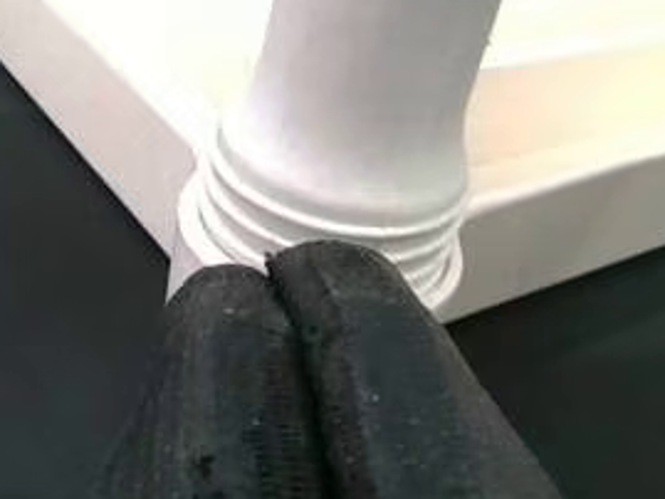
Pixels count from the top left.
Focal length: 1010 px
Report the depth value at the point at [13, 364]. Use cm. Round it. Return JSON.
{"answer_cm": 19}
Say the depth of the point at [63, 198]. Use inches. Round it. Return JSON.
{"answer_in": 9}
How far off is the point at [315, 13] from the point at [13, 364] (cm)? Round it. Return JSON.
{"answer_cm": 9}
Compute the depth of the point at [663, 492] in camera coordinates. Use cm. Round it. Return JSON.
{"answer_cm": 20}
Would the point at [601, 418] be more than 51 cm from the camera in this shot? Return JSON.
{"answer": false}
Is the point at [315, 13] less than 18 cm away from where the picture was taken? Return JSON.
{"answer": true}
